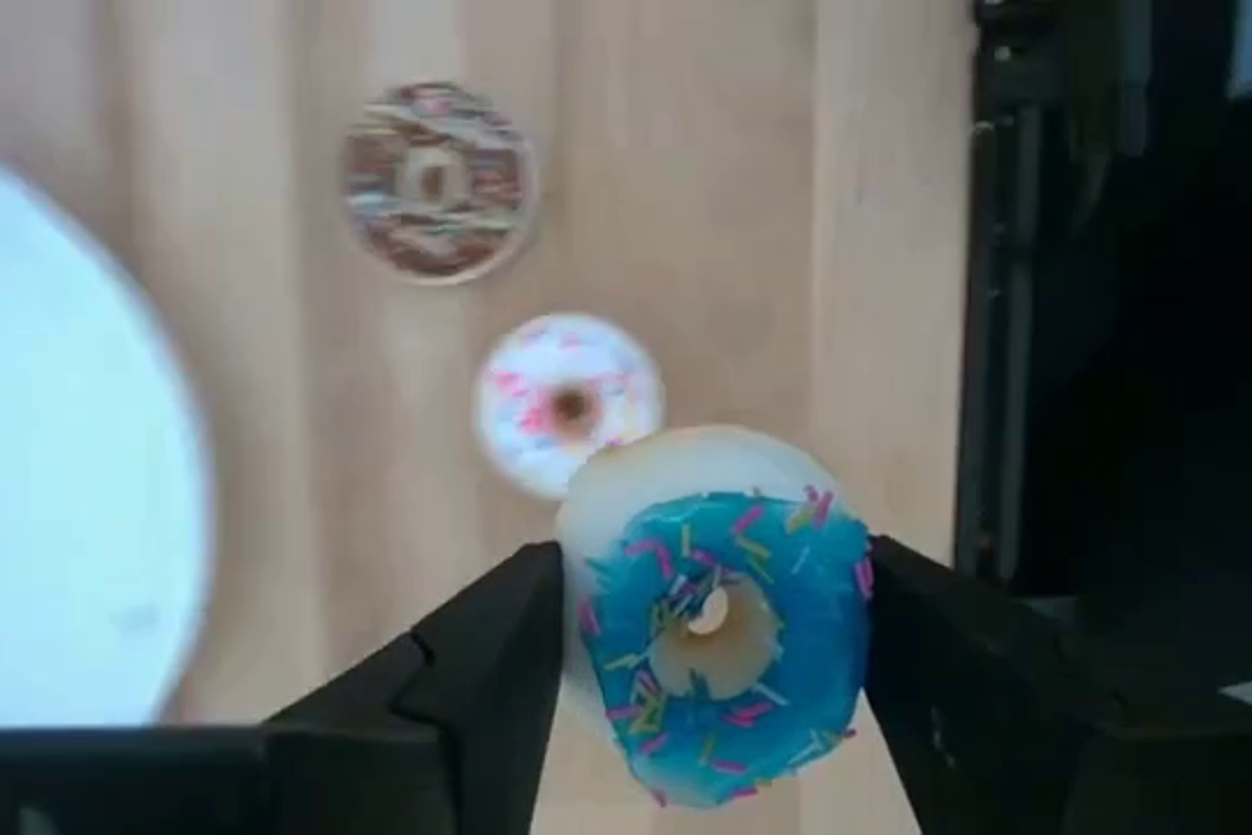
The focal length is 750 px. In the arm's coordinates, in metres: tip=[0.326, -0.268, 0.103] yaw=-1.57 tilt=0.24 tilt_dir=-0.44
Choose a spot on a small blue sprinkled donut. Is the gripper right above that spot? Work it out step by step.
Small blue sprinkled donut: pixel (712, 541)
Spot straight below the gripper: (698, 555)
Gap right in the image ≈ -0.002 m
Gap up in the image ≈ 0.007 m
Image right, in the arm's axes = (cos(yaw), sin(yaw)) = (cos(-1.57), sin(-1.57)) = (0.001, -1.000)
Image up, in the arm's axes = (-sin(yaw), cos(yaw)) = (1.000, 0.001)
Move = gap right × image right + gap up × image up = -0.002 × (0.001, -1.000) + 0.007 × (1.000, 0.001) = (0.007, 0.002) m
Target = tip + move = (0.326, -0.268) + (0.007, 0.002) = (0.333, -0.266) m
Distance to move = √(0.007² + 0.002²) = 0.007 m
Lined up (within 0.02 m)? 0.007 < 0.02, so yes
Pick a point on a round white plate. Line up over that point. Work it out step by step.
Round white plate: pixel (45, 455)
Spot straight below the gripper: (698, 555)
Gap right in the image ≈ -0.156 m
Gap up in the image ≈ 0.000 m
Image right, in the arm's axes = (cos(yaw), sin(yaw)) = (cos(-1.57), sin(-1.57)) = (0.001, -1.000)
Image up, in the arm's axes = (-sin(yaw), cos(yaw)) = (1.000, 0.001)
Move = gap right × image right + gap up × image up = -0.156 × (0.001, -1.000) + 0.000 × (1.000, 0.001) = (0.000, 0.156) m
Target = tip + move = (0.326, -0.268) + (0.000, 0.156) = (0.326, -0.112) m
Distance to move = √(0.000² + 0.156²) = 0.156 m
Already lined up (within 0.02 m)? 0.156 ≥ 0.02, so no
